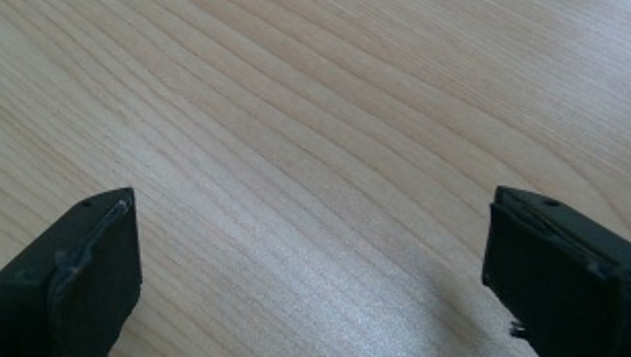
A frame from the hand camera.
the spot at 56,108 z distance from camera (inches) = 6
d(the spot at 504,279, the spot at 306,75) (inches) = 4
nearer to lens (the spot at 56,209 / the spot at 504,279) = spot at 504,279
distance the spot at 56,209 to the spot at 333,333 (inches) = 3
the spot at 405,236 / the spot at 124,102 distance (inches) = 4
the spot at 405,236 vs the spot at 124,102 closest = spot at 405,236
